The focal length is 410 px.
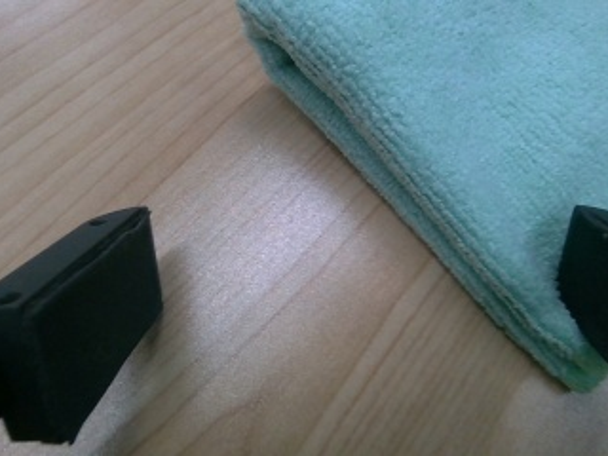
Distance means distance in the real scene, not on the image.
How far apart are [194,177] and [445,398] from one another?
82mm

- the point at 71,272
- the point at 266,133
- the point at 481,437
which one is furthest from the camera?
the point at 266,133

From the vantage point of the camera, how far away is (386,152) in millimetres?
88

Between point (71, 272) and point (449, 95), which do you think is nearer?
point (71, 272)

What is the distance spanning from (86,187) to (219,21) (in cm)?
6.6

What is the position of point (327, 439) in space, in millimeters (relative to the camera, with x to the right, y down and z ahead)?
(5, 45, 87)

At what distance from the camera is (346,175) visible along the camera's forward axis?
0.364 feet

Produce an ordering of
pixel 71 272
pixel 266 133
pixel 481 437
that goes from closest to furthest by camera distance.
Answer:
pixel 71 272
pixel 481 437
pixel 266 133

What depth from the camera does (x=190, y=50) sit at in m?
0.127

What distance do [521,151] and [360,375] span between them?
6.2 centimetres

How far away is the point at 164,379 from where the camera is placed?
9.2cm

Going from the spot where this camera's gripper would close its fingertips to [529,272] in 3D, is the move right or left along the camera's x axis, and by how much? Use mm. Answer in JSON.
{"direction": "right", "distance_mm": 29}

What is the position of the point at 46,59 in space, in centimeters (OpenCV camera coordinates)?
(-7.5, -4.9, 12.6)

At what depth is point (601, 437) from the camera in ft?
0.281

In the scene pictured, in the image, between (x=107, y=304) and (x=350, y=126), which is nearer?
(x=107, y=304)

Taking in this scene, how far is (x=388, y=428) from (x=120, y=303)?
60 millimetres

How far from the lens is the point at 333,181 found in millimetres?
110

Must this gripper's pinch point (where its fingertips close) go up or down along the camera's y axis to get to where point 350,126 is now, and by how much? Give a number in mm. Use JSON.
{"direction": "up", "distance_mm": 26}

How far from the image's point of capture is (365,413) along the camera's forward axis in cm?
8.9

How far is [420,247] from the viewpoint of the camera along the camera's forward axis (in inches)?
4.06

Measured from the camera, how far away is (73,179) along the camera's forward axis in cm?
11.0

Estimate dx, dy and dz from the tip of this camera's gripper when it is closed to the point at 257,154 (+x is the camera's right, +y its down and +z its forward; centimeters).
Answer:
(-3.0, -2.2, 0.3)

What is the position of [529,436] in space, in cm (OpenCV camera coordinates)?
(4.9, 4.5, 8.6)

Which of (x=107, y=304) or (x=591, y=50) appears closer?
(x=107, y=304)

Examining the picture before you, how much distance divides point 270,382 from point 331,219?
42 mm

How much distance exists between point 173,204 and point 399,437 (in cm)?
7.7

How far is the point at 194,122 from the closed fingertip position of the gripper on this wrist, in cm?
5.7
